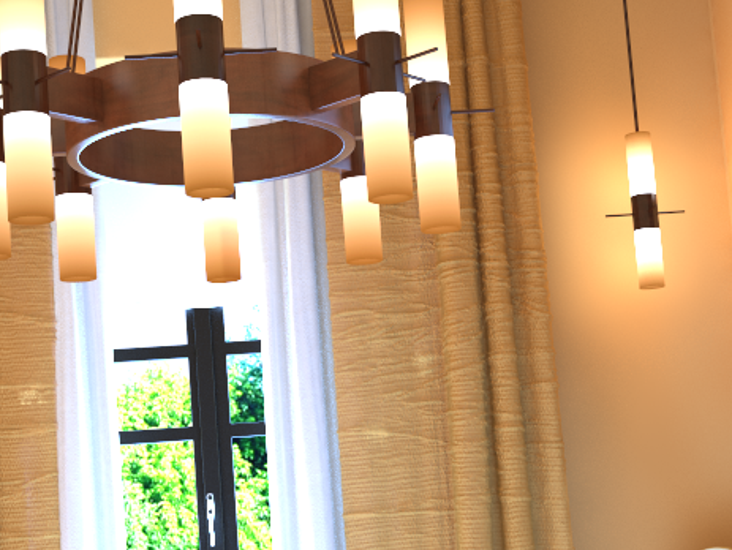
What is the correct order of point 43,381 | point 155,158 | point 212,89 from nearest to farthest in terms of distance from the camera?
point 212,89 < point 155,158 < point 43,381

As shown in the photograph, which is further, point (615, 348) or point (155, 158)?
point (615, 348)

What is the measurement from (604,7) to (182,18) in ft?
9.58

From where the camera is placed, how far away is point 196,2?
2524 millimetres

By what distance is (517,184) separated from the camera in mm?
4822

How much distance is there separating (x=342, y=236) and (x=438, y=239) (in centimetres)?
33

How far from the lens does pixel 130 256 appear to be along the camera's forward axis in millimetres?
5092

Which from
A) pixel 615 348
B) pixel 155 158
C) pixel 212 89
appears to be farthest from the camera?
pixel 615 348

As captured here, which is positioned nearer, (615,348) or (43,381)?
(43,381)

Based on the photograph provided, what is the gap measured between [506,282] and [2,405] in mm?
1730

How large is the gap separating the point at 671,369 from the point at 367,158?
8.44 ft

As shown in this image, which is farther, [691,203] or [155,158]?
[691,203]

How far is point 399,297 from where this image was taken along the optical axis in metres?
4.76

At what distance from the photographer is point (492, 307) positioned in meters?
4.71

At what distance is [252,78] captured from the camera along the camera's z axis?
275 centimetres

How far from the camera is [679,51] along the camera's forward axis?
514 centimetres

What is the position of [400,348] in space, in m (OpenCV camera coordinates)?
(0.12, 0.25, 4.74)

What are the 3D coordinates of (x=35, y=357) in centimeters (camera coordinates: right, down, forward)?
(-110, 28, 463)

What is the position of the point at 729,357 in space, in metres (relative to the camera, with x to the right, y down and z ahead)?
(1.28, 0.29, 4.97)

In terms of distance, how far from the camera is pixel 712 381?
4947 mm

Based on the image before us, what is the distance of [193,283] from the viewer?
5.09 metres

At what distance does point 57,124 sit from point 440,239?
2.00 metres

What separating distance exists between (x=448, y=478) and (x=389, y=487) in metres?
0.20
